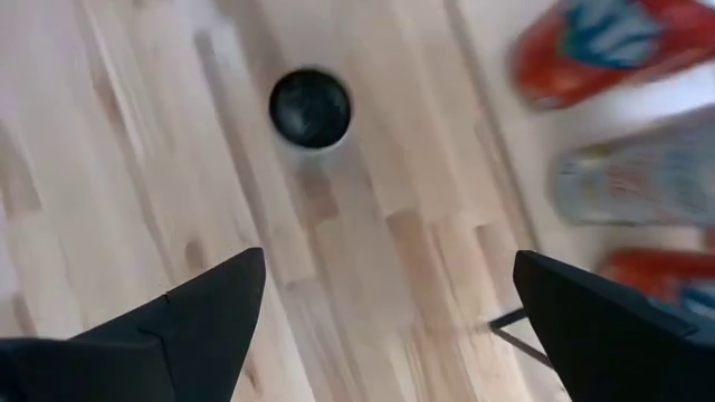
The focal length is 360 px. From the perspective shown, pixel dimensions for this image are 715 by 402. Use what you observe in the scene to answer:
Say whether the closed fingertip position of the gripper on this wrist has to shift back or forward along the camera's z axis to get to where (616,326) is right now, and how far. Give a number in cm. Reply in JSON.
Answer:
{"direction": "back", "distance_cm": 3.9}

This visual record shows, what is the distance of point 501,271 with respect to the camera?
410mm

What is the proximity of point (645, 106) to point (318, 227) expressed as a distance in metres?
0.303

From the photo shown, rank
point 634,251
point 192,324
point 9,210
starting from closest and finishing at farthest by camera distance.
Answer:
point 192,324
point 634,251
point 9,210

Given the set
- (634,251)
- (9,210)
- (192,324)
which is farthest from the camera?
(9,210)

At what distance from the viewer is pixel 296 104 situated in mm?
228

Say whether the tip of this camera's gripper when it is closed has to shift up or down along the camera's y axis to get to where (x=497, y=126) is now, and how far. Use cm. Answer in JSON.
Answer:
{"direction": "up", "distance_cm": 7.2}

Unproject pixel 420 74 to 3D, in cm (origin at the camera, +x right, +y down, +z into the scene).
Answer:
(6.4, -14.4, 40.9)

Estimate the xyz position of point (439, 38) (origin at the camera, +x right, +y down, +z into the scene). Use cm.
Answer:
(8.6, -18.7, 41.5)

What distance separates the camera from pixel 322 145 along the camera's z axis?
0.232 m

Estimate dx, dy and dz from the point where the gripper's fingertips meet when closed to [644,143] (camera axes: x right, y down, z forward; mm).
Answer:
(138, -49, 80)

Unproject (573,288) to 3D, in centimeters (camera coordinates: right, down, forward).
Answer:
(4.7, 2.0, 8.1)

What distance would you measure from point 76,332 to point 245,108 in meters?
0.273

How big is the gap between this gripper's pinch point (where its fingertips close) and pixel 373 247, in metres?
0.283

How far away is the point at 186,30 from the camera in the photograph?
37.4 centimetres

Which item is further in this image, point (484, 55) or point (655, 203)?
point (484, 55)

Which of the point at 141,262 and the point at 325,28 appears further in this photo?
the point at 325,28

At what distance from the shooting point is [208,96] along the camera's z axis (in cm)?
37.4

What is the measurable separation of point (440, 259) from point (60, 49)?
44.6 cm

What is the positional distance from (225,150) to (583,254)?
13.29 inches

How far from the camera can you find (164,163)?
14.34 inches

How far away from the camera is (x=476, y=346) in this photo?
0.401m

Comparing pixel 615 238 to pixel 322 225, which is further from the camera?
pixel 322 225

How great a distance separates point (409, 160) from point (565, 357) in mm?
327

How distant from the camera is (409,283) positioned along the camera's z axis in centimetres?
39.4

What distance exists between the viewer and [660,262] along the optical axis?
220mm

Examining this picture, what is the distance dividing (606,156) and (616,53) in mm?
60
